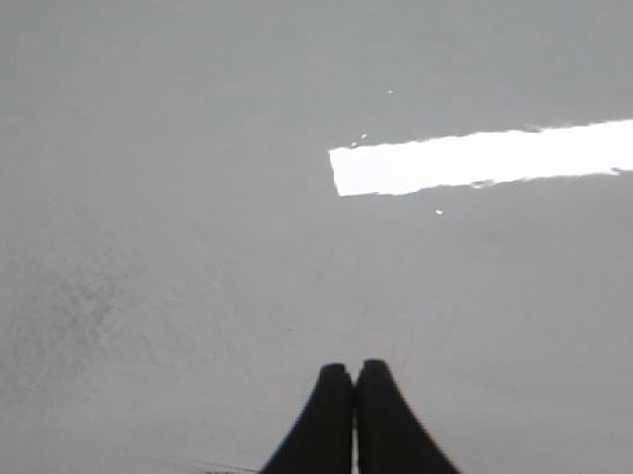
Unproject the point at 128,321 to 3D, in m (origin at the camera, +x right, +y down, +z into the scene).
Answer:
(-0.102, 0.046, 0.350)

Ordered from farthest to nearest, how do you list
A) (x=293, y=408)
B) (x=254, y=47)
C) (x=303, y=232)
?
(x=254, y=47), (x=303, y=232), (x=293, y=408)

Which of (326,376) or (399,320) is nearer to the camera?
(326,376)

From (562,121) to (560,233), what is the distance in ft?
0.203

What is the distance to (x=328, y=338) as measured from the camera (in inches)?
12.53

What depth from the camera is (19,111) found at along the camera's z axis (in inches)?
16.46

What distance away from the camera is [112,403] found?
336mm

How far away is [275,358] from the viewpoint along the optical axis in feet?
1.056

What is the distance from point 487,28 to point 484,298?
0.155 m

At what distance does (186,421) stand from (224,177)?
135 mm

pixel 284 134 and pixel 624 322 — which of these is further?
pixel 284 134

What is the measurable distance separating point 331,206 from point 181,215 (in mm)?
88

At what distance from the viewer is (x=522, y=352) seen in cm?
29.2

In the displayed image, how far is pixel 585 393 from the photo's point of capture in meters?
0.279

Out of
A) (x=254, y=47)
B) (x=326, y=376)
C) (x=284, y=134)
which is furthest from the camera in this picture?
(x=254, y=47)

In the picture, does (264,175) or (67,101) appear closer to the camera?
(264,175)

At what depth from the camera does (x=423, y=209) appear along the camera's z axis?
1.077ft

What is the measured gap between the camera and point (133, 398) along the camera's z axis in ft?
1.096

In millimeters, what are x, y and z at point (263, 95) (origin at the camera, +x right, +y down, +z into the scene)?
(-31, -84, 377)

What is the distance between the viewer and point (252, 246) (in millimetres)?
346

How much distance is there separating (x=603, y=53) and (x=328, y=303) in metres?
0.198

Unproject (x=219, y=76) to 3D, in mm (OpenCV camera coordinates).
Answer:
(-58, -98, 388)

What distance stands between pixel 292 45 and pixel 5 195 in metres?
0.197
